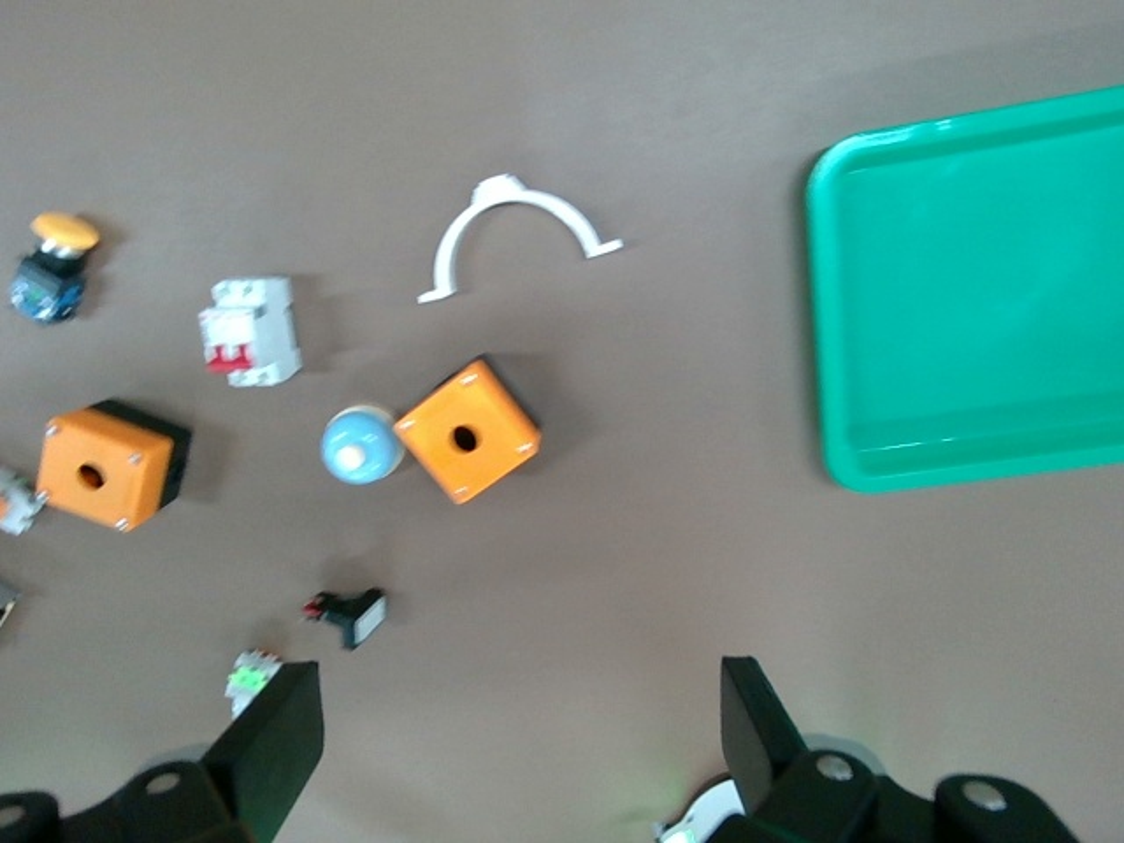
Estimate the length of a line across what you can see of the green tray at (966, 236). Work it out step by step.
Physical size ≈ 26.3 cm
Edge pixels: (962, 116), (987, 477)
Apparent size = √((987 - 962)² + (477 - 116)²) = 362 px
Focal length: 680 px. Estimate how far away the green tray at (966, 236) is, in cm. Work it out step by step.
Depth = focal length · physical size / apparent size = 680 · 26.3 / 362 = 49.4 cm
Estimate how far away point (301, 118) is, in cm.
49.1
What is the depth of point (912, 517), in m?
0.558
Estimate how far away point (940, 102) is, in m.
0.464
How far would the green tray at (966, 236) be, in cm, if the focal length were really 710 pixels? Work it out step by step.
Depth = focal length · physical size / apparent size = 710 · 26.3 / 362 = 51.6 cm
